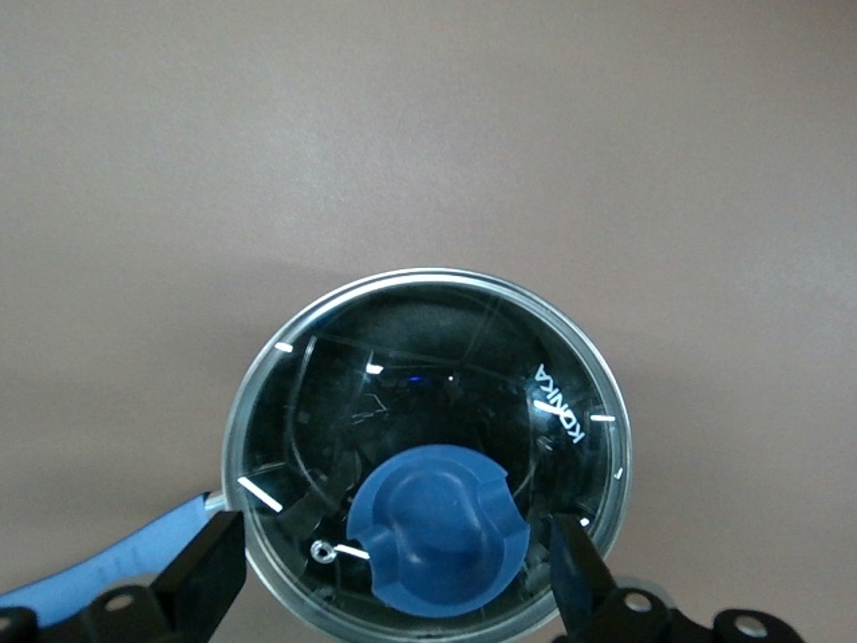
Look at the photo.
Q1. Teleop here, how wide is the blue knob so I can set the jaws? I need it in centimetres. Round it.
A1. 5 centimetres

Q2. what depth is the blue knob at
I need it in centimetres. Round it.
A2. 17 centimetres

